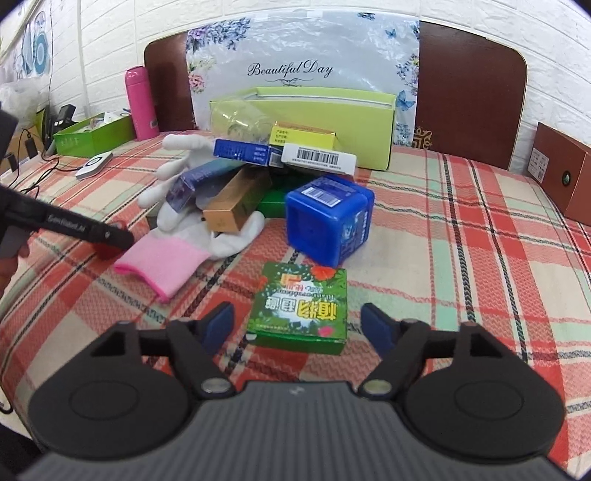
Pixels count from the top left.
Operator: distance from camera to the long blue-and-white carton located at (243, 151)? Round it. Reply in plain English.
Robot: 23cm.
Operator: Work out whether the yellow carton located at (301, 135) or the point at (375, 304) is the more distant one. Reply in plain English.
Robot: I think the yellow carton located at (301, 135).
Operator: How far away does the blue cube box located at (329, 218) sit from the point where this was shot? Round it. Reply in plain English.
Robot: The camera is 19cm from the blue cube box located at (329, 218).
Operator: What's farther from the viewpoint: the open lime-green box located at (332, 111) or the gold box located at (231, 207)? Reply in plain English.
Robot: Looks like the open lime-green box.
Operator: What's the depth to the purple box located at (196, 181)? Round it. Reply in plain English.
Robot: About 24cm.
